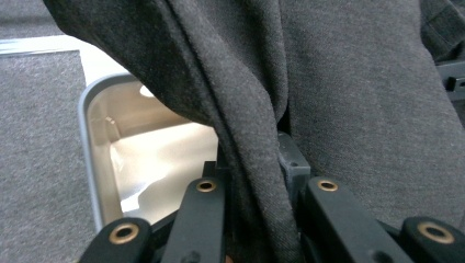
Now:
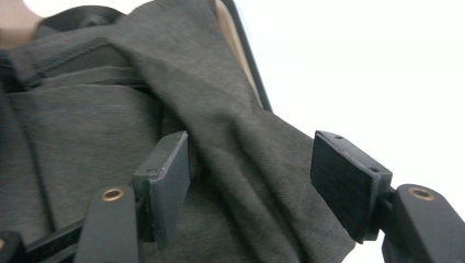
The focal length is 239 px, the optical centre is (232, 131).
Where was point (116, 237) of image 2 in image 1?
on the gripper
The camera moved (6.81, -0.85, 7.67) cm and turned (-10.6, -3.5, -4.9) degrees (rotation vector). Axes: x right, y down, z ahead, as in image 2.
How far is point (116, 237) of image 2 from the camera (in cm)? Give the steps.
Match in image 1: it moves with the camera, so can't triangulate
Depth by eye ≈ 5.2 cm
